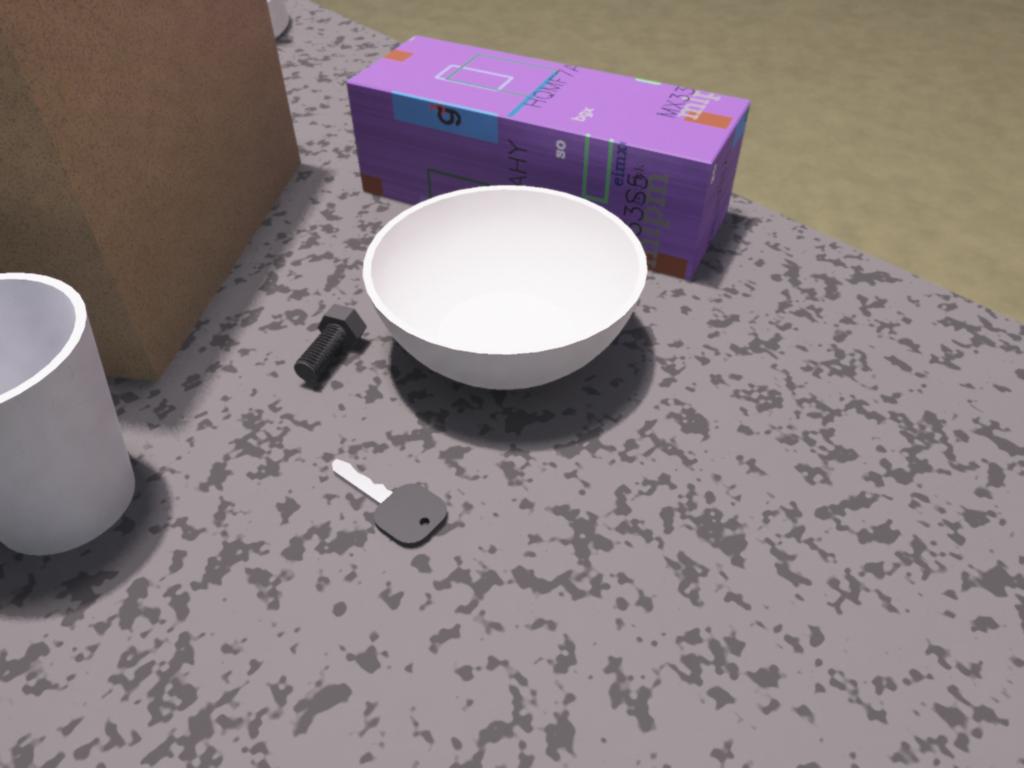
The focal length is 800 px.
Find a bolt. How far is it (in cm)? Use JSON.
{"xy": [331, 341], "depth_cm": 36.3}
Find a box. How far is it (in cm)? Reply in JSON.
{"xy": [551, 140], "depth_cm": 39.7}
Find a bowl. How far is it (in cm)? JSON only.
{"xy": [505, 283], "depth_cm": 40.1}
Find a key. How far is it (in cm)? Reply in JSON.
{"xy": [399, 508], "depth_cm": 30.7}
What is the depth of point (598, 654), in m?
0.268
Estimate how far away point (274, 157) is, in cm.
46.4
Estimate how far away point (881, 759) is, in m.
0.243
